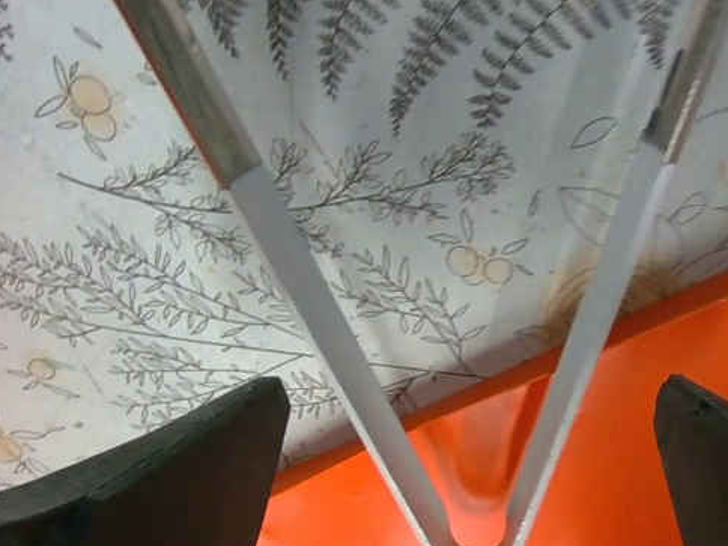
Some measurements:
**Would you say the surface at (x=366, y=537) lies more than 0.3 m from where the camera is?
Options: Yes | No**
No

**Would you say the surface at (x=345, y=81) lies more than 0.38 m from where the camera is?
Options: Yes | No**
No

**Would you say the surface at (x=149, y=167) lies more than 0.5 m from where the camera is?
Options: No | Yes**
No

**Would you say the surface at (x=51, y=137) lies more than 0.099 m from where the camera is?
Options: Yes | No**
Yes

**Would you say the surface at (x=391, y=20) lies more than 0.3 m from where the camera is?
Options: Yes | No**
No

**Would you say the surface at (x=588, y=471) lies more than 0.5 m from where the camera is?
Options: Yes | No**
No

